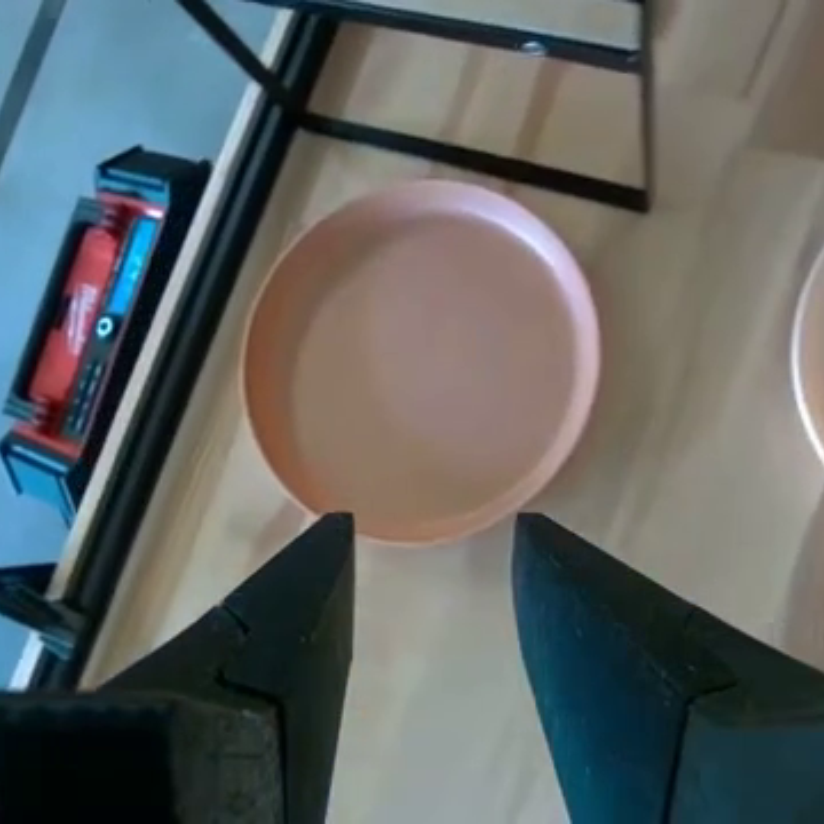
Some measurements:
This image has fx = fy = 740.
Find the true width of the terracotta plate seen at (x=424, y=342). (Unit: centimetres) about 18.6 cm
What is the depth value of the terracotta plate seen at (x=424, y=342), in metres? about 0.391 m
